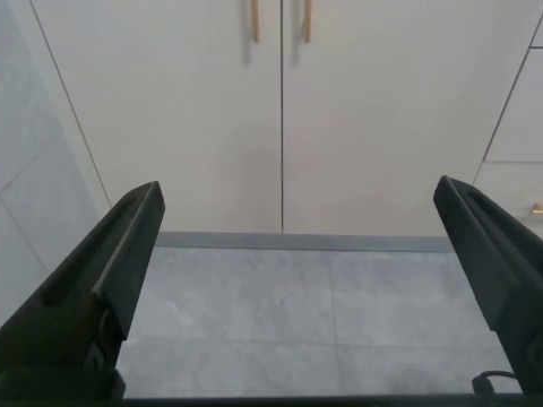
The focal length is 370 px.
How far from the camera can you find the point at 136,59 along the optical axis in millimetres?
654

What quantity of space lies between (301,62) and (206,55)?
0.168m

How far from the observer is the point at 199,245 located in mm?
1043

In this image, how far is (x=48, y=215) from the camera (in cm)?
71.1

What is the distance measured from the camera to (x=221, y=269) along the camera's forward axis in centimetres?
98.5

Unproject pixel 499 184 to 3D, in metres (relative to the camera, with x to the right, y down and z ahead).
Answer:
(0.498, -0.041, 0.788)

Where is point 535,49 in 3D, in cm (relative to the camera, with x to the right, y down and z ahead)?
(44.2, -25.9, 60.2)

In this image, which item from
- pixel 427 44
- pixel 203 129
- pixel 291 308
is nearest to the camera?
pixel 427 44

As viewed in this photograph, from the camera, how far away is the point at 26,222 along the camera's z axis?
0.654 metres

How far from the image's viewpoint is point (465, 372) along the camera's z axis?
2.436ft

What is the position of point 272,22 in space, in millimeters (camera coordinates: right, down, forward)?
(0, -299, 601)

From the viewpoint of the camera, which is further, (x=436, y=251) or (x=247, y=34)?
(x=436, y=251)

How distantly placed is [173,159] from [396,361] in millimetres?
643

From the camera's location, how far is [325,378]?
0.740 m

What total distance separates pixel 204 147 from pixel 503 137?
60.3 cm

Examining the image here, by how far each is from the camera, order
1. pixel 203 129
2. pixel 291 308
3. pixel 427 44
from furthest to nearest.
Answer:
1. pixel 291 308
2. pixel 203 129
3. pixel 427 44

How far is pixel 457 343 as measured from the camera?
0.791 m

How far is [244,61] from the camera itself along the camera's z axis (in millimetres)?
646

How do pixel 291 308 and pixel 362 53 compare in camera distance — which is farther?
pixel 291 308

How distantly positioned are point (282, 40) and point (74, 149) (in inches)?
19.72

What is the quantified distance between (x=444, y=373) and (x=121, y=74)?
872 mm

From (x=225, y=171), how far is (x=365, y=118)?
0.315 metres

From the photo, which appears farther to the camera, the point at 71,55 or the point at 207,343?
the point at 207,343
